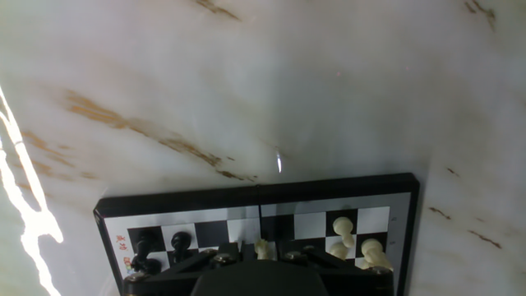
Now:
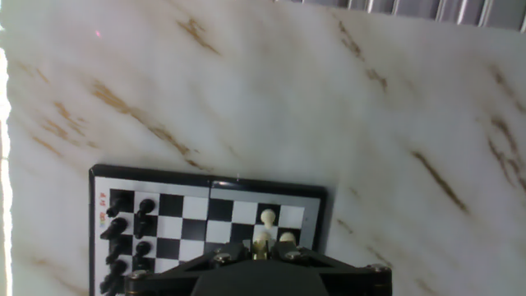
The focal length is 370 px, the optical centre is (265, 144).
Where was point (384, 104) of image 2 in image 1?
[493, 44]
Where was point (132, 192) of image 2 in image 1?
[158, 228]
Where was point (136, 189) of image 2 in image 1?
[162, 223]
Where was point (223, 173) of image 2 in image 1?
[272, 180]
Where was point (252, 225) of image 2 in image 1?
[323, 239]
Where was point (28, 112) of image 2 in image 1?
out of view
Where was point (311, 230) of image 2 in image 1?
[401, 230]
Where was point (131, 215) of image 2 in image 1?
[164, 253]
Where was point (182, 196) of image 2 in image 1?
[224, 221]
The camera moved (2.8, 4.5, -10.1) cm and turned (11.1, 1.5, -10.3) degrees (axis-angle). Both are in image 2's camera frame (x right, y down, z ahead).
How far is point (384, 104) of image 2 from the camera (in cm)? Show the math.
Same point in image 1: (493, 44)
Lens distortion: small
With the camera's turn undone = (493, 44) rotated by (-11.1, -1.5, 10.3) degrees = (482, 158)
Parallax in x = 482 - 384 = 98 px
Pixels from centre = 482 - 265 = 217 px
Depth = (focal length * move right - pixels from centre * move ahead) / parallax = (370 * 2.8 - 217 * (-10.1)) / 98 = (1036 - (-2191.7)) / 98 = 3227.7 / 98 = 32.9 cm
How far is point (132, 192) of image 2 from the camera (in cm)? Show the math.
Same point in image 1: (158, 228)
Lens distortion: small
With the camera's turn undone = (158, 228) rotated by (-11.1, -1.5, 10.3) degrees = (120, 285)
Parallax in y = 285 - 192 = 93 px
Pixels from centre = 285 - 144 = 141 px
Depth = (focal length * move down - pixels from centre * move ahead) / parallax = (370 * 4.5 - 141 * (-10.1)) / 93 = (1665 - (-1424.1)) / 93 = 3089.1 / 93 = 33.2 cm
